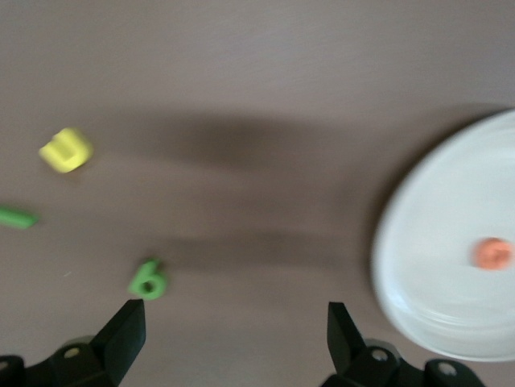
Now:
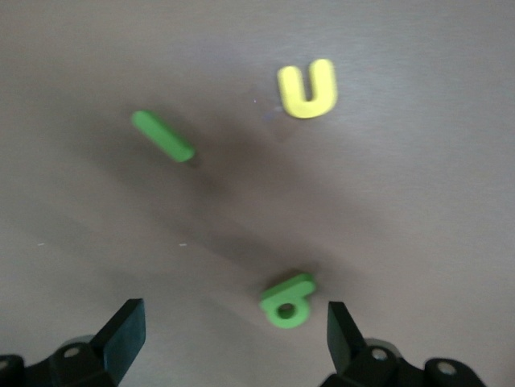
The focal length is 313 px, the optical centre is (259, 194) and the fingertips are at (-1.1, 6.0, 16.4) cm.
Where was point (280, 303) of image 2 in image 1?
[140, 283]
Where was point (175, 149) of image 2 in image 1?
[20, 221]
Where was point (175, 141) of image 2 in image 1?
[14, 218]
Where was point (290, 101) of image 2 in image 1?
[58, 165]
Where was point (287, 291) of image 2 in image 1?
[140, 274]
